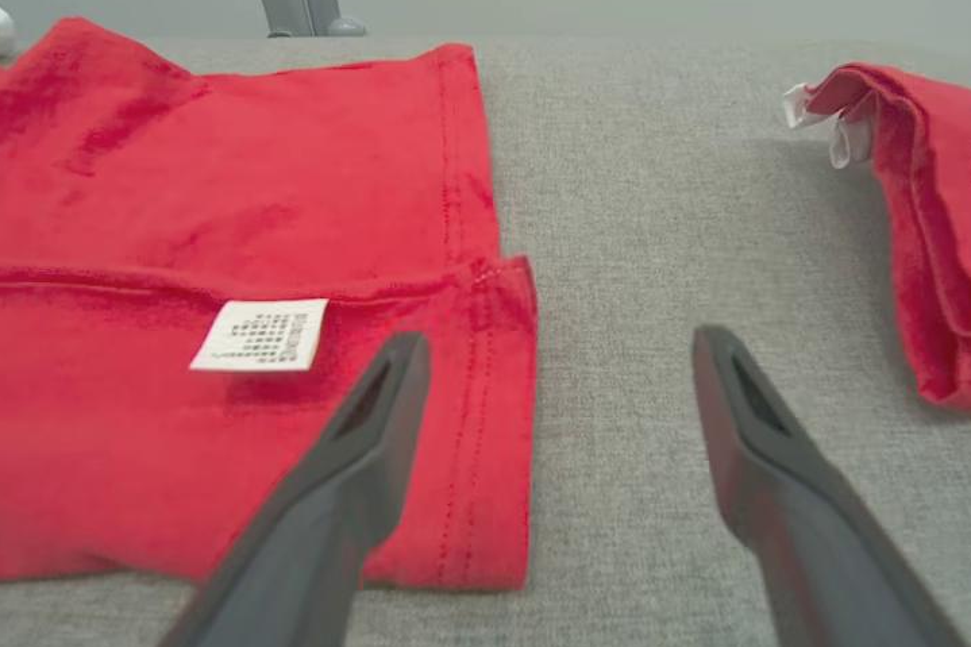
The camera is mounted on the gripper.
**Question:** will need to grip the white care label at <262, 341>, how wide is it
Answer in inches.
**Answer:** It measures about 1.1 in.

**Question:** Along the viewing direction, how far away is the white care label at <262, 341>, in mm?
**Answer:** Around 165 mm.

